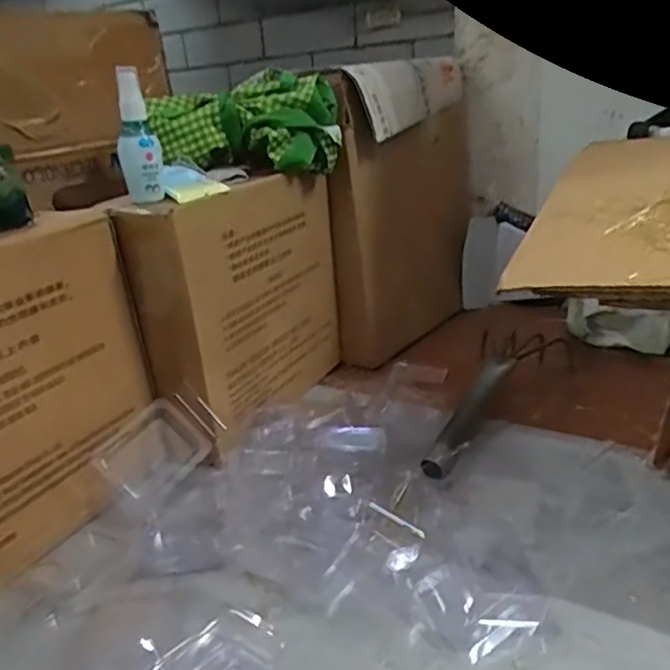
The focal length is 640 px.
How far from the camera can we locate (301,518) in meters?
0.553

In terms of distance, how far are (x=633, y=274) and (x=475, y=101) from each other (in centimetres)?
66.0

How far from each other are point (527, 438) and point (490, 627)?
268 millimetres

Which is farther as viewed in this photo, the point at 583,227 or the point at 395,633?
the point at 583,227

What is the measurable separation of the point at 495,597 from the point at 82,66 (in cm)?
73.6

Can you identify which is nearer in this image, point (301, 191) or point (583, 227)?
point (583, 227)

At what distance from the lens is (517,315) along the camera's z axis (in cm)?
102.2

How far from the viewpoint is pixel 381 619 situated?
464 millimetres

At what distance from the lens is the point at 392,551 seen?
501 mm

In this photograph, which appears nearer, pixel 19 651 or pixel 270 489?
pixel 19 651

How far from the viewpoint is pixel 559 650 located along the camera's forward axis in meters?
0.430

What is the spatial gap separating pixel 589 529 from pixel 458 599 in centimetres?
14.8

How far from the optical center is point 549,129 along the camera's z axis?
99.4cm

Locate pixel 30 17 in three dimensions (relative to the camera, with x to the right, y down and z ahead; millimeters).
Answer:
(-331, -345, 700)

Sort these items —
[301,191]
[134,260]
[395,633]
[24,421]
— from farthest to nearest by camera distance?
[301,191] > [134,260] > [24,421] > [395,633]

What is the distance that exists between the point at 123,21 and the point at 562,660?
822 millimetres

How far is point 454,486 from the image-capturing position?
603 mm

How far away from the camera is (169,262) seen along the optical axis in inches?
23.50

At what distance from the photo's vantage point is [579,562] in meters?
0.501

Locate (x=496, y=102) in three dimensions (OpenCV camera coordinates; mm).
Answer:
(253, -365, 1012)

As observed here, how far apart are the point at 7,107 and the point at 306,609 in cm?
67.7

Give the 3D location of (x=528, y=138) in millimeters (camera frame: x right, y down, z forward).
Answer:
(304, -310, 1014)

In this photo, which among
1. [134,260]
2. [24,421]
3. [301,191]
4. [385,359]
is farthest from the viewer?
[385,359]
